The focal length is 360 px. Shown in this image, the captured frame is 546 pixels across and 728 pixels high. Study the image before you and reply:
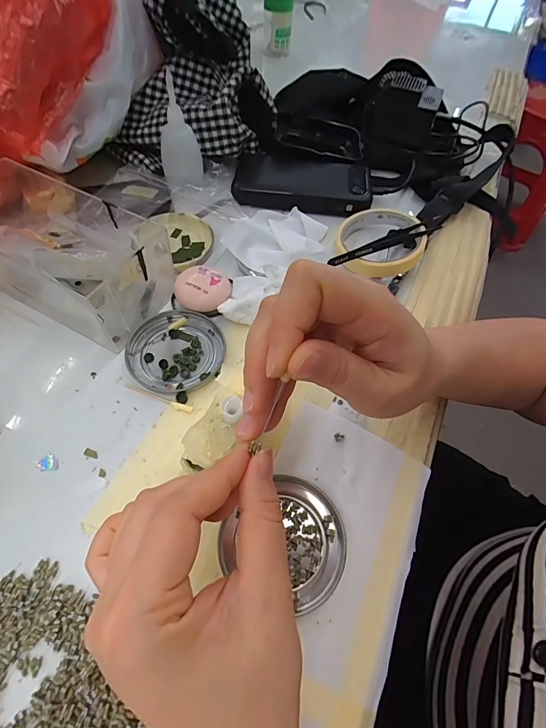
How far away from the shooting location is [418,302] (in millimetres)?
345

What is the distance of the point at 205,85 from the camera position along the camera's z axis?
41.3 cm

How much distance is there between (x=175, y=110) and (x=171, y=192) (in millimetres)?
78

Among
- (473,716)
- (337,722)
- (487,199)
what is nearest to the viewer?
(337,722)

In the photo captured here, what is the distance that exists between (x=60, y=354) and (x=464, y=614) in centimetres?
39.3

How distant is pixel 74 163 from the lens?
1.231ft

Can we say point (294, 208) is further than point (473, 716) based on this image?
Yes

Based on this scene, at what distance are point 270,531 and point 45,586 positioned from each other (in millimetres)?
163

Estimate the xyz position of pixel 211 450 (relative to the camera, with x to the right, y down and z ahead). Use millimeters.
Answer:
(-40, 55, 232)

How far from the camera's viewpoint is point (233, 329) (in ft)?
1.052

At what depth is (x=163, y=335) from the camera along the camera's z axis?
316 mm

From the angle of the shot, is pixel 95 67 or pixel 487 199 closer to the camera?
pixel 95 67

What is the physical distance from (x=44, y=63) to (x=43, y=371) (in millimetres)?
250

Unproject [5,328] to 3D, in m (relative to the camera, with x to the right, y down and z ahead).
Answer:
(-0.230, -0.031, 0.312)

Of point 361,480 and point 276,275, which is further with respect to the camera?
point 276,275

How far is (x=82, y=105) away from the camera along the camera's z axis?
0.355 m

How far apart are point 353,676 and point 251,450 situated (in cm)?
15.1

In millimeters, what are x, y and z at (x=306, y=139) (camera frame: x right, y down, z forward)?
(42, -284, 458)

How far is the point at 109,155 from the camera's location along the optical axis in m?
0.438

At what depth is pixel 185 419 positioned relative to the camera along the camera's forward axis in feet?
0.909

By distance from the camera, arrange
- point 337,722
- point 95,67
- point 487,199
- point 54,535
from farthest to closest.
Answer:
point 487,199
point 95,67
point 54,535
point 337,722

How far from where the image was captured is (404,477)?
26.3 centimetres

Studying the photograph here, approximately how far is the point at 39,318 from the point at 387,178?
0.430 m
